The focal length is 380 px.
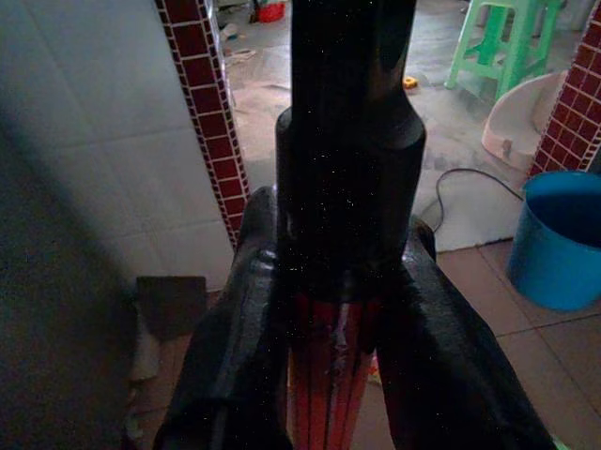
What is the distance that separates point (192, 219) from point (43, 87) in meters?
0.377

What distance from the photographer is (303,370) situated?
0.088m

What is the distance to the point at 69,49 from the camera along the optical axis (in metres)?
0.613

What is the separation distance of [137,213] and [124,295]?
8.55 inches

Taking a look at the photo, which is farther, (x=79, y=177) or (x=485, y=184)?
(x=485, y=184)

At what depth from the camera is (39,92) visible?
65.2 cm

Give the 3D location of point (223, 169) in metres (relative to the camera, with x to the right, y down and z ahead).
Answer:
(-0.166, -0.113, 0.794)

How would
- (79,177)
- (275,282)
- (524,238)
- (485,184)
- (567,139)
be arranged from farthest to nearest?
(485,184) → (567,139) → (524,238) → (79,177) → (275,282)

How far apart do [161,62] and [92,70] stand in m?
0.115

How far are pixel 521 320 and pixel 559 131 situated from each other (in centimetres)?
55.0

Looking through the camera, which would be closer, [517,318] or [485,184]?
[517,318]

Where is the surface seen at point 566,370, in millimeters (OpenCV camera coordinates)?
(583, 329, 851)

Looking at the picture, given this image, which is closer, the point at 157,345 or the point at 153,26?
the point at 153,26

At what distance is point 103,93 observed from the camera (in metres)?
0.666

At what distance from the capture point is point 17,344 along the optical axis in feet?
1.826

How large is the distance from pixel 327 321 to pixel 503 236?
47.27 inches

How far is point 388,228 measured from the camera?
66 mm

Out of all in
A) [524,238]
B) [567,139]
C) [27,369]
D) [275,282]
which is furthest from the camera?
[567,139]

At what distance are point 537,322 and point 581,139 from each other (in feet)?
1.654

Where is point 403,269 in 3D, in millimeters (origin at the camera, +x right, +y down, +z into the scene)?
(19, 9, 74)

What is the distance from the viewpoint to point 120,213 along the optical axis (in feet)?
2.797

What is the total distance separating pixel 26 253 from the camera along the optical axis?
24.01 inches

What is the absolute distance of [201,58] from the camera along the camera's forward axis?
2.095ft
